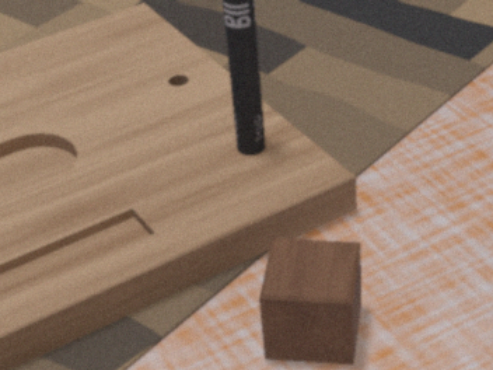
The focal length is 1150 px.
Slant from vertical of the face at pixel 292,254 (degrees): 90 deg
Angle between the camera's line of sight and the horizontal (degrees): 37 deg
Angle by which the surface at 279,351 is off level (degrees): 90 deg
